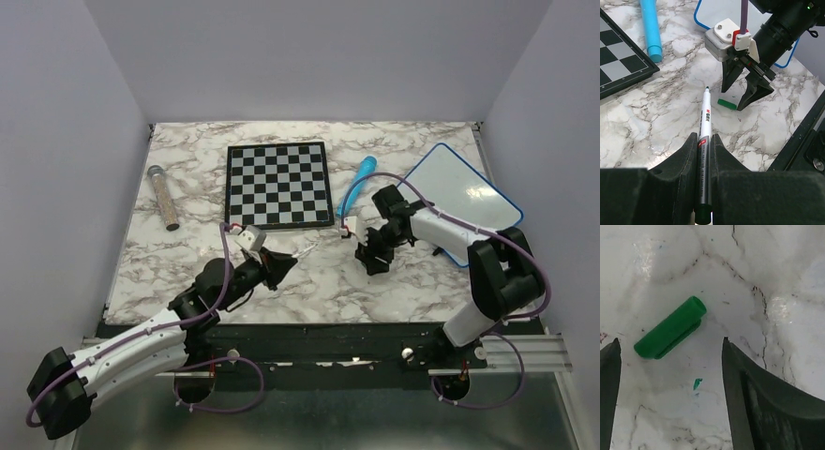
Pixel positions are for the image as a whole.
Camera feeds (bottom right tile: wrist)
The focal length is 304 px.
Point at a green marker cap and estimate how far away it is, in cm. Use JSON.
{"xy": [670, 327], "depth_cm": 15.6}
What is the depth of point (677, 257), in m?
0.147
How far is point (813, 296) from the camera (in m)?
0.145
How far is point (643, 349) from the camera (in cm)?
16.4
